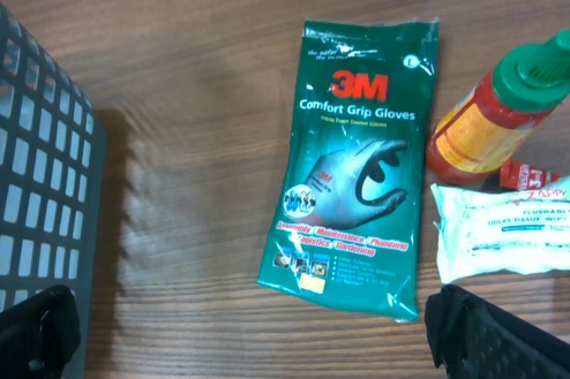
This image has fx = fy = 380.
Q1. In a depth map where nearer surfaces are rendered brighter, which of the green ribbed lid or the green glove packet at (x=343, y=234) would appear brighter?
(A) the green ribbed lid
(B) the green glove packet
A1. A

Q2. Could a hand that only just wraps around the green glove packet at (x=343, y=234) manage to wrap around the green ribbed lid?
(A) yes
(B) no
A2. A

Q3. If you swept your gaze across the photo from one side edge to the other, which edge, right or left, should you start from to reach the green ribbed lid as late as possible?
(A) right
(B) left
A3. B

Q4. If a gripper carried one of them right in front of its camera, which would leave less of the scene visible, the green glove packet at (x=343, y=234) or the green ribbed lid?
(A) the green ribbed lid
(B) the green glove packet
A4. B

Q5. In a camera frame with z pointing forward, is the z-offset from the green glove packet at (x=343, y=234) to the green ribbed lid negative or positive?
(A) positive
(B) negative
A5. B

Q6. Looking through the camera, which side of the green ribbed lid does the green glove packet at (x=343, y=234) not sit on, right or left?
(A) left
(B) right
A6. B

